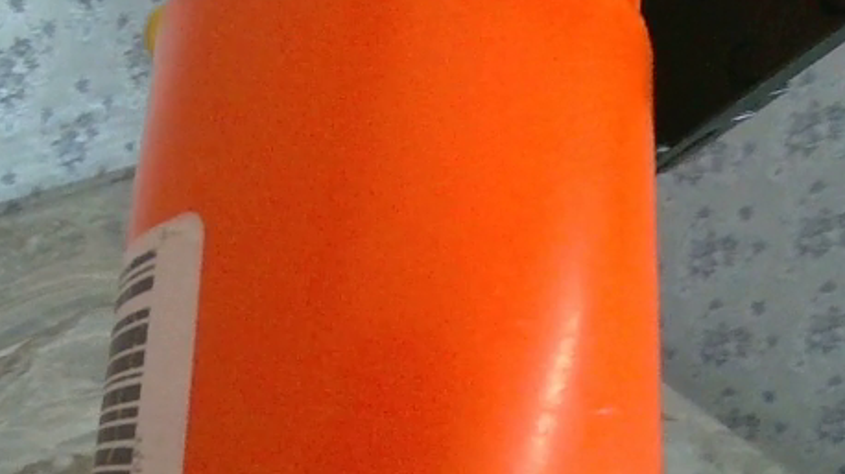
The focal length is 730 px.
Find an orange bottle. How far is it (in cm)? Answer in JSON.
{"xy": [399, 135], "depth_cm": 5.4}
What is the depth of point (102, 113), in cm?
56.7
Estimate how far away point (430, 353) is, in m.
0.052
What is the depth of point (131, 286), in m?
0.062
